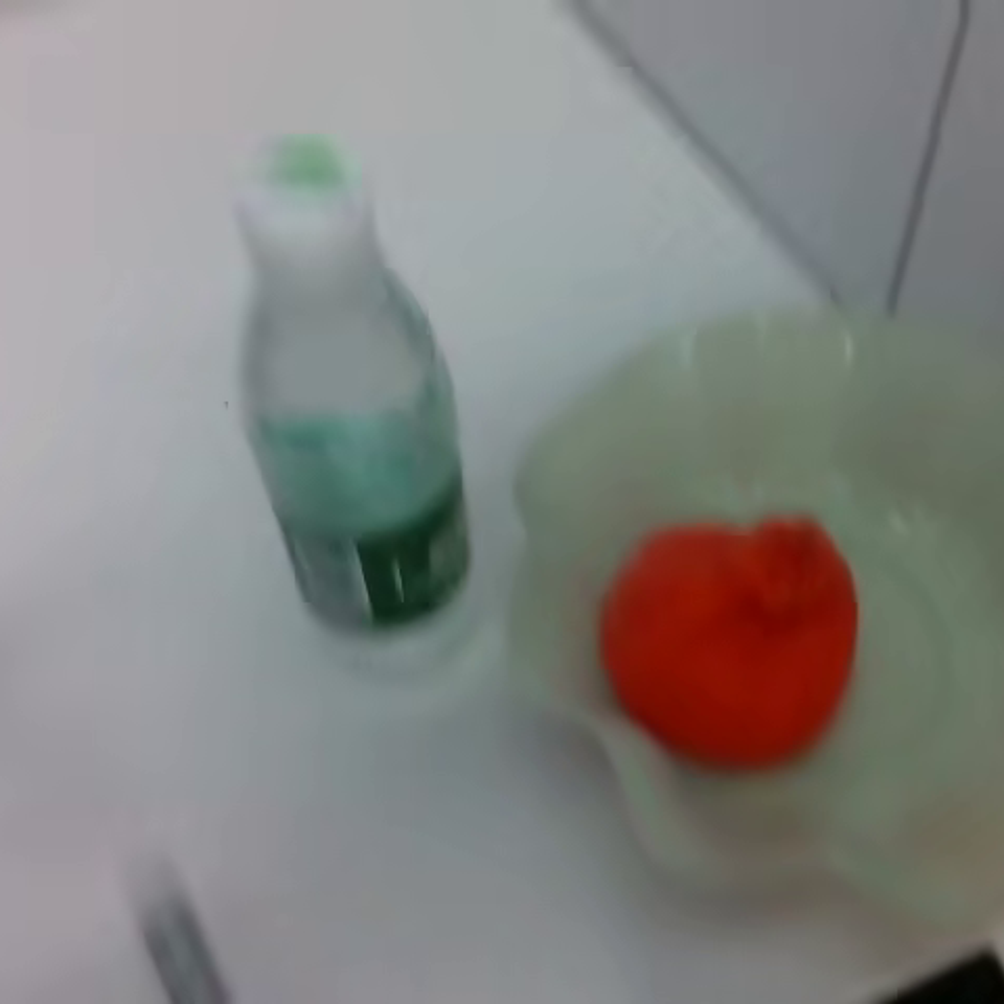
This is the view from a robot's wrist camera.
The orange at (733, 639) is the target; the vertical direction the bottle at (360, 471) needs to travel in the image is down.
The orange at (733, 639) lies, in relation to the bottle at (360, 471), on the right side of it in the image.
